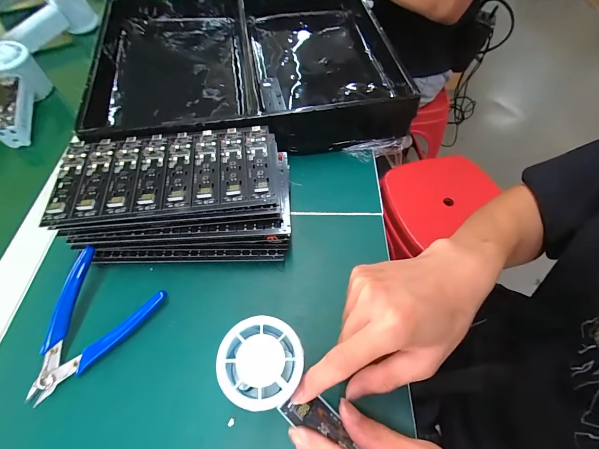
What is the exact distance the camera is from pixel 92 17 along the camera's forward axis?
0.563 metres

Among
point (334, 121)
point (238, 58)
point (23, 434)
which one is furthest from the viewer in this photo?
point (238, 58)

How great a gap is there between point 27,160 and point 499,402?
0.650 metres

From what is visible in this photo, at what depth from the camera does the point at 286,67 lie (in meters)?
0.417

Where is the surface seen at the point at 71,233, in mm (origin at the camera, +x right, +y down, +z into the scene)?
(-199, 8, 268)

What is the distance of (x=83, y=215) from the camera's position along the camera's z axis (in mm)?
262

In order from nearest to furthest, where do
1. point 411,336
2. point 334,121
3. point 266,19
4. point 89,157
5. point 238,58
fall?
point 411,336 < point 89,157 < point 334,121 < point 238,58 < point 266,19

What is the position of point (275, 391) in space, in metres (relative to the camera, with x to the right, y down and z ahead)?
(-0.016, 0.108, 0.198)

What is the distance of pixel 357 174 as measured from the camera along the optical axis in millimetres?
376

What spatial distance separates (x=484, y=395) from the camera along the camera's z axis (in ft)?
1.096

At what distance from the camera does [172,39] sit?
0.463 m

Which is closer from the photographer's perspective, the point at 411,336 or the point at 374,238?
the point at 411,336

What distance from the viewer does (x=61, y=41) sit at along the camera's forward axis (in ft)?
1.854

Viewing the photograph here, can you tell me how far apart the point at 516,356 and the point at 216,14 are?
0.608 meters

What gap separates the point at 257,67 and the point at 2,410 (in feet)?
1.413

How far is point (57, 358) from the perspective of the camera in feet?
0.823

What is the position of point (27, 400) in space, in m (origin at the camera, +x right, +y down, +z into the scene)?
(-0.211, 0.137, 0.239)

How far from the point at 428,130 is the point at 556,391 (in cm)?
79.9

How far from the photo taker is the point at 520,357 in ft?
1.065

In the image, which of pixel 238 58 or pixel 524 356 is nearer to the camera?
pixel 524 356

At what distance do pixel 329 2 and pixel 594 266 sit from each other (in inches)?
19.33

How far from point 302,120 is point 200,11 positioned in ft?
0.998
